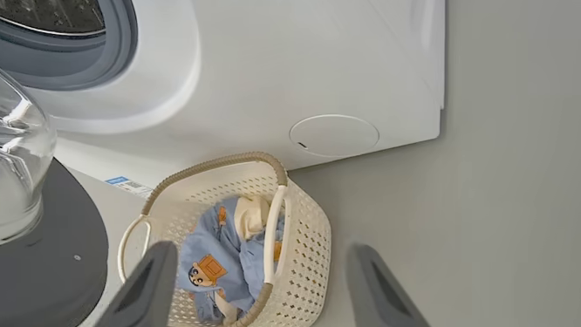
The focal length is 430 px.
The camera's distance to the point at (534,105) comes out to 48.3cm.
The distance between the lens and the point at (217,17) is 36.8cm.
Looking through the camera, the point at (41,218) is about 39.6cm away.
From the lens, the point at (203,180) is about 61.3cm away.
